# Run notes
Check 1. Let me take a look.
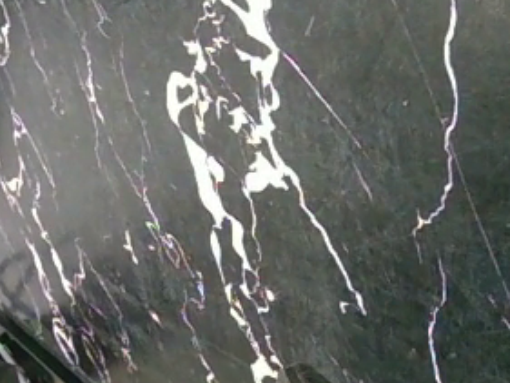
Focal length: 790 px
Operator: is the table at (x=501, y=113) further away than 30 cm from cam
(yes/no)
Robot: No
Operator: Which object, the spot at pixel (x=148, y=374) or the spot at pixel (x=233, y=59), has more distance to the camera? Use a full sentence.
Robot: Comparing how far the spot at pixel (x=148, y=374) and the spot at pixel (x=233, y=59) are from the camera, the farther is the spot at pixel (x=148, y=374).
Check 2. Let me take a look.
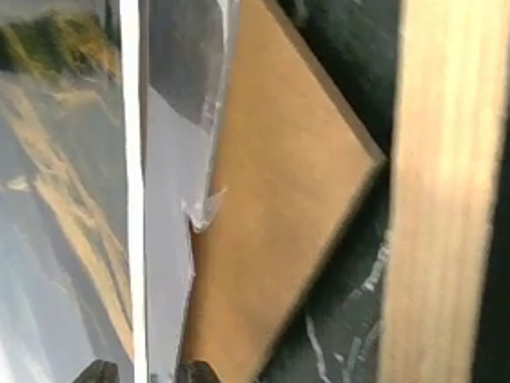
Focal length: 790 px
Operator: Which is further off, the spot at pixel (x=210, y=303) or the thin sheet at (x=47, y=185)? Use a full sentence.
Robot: Comparing how far the spot at pixel (x=210, y=303) and the thin sheet at (x=47, y=185) are from the camera, the farther is the thin sheet at (x=47, y=185).
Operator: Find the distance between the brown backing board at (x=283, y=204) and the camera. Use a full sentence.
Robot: The brown backing board at (x=283, y=204) is at a depth of 14 cm.
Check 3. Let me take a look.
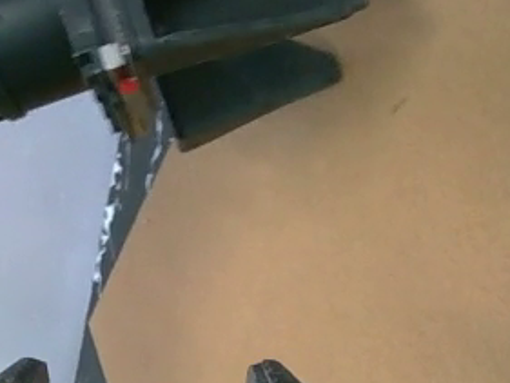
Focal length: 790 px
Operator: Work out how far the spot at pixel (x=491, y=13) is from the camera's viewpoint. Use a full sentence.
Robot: The distance between the lens and the spot at pixel (x=491, y=13) is 30 cm.
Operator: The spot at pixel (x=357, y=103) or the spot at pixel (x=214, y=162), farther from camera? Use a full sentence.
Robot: Between the spot at pixel (x=357, y=103) and the spot at pixel (x=214, y=162), the object deeper in the scene is the spot at pixel (x=214, y=162).
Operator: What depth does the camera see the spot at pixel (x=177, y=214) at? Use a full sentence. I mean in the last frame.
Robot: The spot at pixel (x=177, y=214) lies at roughly 48 cm from the camera.
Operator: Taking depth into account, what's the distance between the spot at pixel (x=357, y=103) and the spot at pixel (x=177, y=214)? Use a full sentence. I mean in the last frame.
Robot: The distance separating the spot at pixel (x=357, y=103) and the spot at pixel (x=177, y=214) is roughly 16 cm.
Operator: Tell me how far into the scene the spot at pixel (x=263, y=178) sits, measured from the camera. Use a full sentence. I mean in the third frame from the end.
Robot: Seen from the camera, the spot at pixel (x=263, y=178) lies at a depth of 23 cm.
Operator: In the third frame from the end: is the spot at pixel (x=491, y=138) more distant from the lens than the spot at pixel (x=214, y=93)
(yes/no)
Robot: No
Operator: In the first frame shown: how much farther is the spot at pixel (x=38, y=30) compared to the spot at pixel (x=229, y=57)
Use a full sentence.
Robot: The distance from the camera to the spot at pixel (x=38, y=30) exceeds that to the spot at pixel (x=229, y=57) by 9 cm.
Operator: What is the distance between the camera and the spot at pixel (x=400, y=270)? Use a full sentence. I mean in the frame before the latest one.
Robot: From where the picture was taken, the spot at pixel (x=400, y=270) is about 9 cm away.
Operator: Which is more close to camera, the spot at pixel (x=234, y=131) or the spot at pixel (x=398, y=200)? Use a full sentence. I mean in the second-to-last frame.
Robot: Of the spot at pixel (x=234, y=131) and the spot at pixel (x=398, y=200), the shallower in depth is the spot at pixel (x=398, y=200).
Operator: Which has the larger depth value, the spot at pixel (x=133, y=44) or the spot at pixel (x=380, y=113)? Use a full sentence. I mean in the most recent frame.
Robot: Between the spot at pixel (x=133, y=44) and the spot at pixel (x=380, y=113), the more distant from the lens is the spot at pixel (x=380, y=113).
